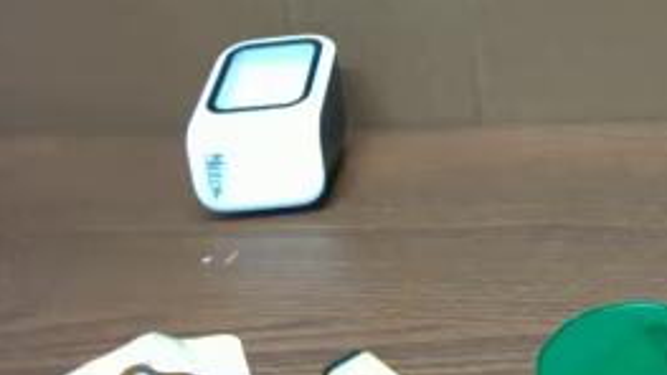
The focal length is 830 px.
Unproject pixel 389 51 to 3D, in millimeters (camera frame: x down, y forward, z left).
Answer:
(-107, 651, -46)

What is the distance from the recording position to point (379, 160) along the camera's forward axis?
2.044 feet

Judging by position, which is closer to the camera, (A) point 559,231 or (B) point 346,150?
(A) point 559,231

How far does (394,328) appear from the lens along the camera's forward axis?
431 mm

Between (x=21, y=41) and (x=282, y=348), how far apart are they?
47.6 cm

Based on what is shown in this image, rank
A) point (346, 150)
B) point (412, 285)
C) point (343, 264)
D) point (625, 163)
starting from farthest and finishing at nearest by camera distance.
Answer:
1. point (346, 150)
2. point (625, 163)
3. point (343, 264)
4. point (412, 285)

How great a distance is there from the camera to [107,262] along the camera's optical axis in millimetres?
564

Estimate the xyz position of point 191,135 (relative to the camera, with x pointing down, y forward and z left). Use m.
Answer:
(-0.034, 0.572, 0.089)

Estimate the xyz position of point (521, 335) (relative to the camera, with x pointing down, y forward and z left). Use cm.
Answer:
(7.4, 40.0, -9.3)

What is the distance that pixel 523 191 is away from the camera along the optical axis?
1.742ft

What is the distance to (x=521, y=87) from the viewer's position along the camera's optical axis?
621 millimetres

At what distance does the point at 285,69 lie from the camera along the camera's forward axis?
59.7cm

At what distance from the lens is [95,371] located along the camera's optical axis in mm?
420

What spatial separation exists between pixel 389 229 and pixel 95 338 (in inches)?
6.88

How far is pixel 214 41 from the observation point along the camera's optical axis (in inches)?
27.99

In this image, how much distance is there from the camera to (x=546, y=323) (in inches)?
15.95

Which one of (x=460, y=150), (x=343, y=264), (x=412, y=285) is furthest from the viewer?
(x=460, y=150)

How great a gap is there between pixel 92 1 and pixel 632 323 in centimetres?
59.8

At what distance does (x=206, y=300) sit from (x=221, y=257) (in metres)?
0.048

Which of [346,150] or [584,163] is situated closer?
[584,163]

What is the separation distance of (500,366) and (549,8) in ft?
0.999

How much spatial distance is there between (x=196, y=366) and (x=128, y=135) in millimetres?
393
